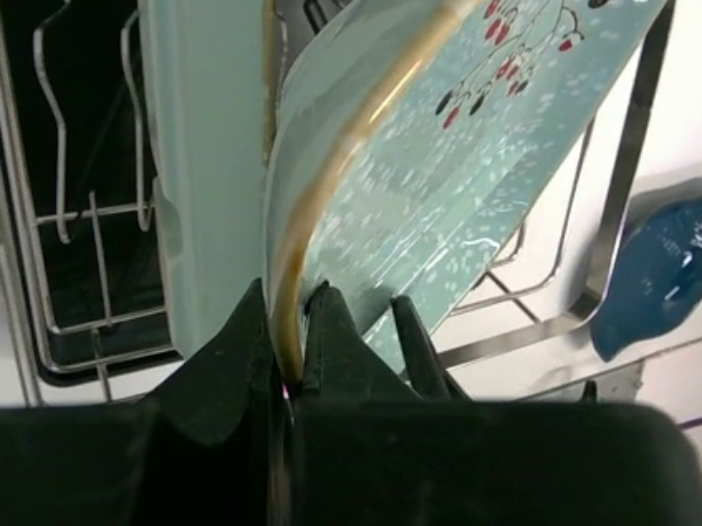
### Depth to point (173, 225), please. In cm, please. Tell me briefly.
Its depth is about 21.7 centimeters.

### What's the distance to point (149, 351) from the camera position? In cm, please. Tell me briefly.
Around 35.8 centimeters.

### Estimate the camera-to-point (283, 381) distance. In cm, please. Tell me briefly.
It's about 11.2 centimeters away.

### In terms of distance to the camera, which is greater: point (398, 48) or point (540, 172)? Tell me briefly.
Point (540, 172).

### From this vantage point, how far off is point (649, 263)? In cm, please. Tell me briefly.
59.7 centimeters or so.

